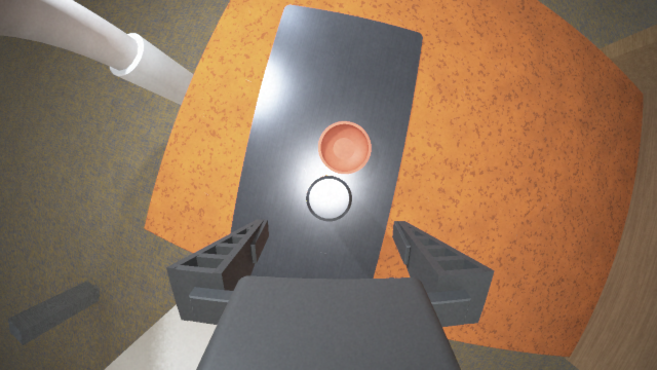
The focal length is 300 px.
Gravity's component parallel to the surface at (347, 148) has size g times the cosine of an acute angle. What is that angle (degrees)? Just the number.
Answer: 90
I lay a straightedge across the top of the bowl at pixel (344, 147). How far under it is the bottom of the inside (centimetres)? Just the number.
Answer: 1.8
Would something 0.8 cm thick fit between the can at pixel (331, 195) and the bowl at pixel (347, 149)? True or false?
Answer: false
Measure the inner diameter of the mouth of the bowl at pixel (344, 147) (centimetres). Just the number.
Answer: 7.3
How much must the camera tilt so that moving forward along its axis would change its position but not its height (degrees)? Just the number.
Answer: 88
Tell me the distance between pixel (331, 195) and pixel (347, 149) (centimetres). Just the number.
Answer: 14.8
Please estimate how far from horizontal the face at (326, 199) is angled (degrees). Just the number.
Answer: 0
